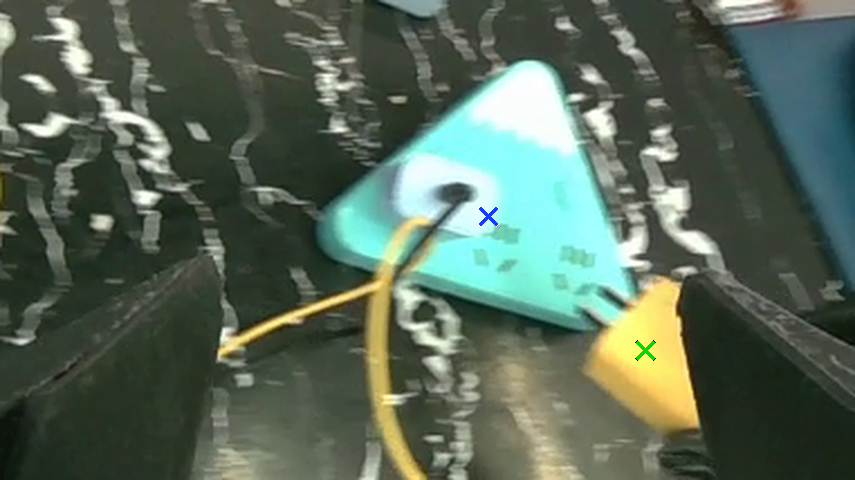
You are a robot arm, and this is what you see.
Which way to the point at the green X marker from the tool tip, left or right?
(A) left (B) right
B
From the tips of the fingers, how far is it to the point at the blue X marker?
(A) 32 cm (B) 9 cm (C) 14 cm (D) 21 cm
D
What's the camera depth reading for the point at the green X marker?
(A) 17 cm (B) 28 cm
B
